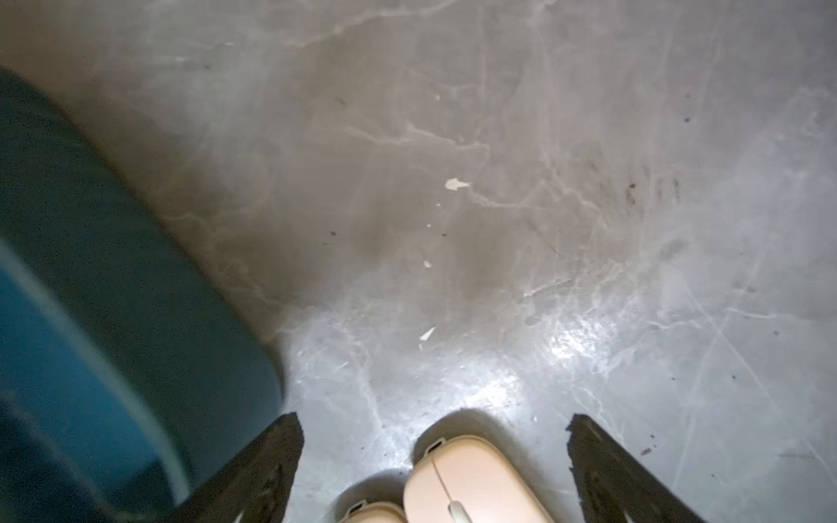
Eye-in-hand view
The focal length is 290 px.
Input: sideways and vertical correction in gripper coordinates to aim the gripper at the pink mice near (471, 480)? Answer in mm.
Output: Right: 22 mm; down: 67 mm.
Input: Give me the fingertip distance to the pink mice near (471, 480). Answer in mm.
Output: 74 mm.
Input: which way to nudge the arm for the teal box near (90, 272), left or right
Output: Left.
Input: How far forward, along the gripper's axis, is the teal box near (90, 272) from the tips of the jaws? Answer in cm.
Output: 1.8 cm.
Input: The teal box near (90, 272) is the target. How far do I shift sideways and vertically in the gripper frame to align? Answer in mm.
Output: Left: 106 mm; up: 44 mm.
